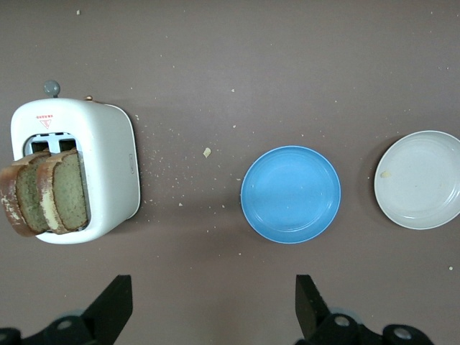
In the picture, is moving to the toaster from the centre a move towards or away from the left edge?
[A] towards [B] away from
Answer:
[A]
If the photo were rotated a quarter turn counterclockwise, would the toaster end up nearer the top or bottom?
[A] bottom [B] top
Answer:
[A]
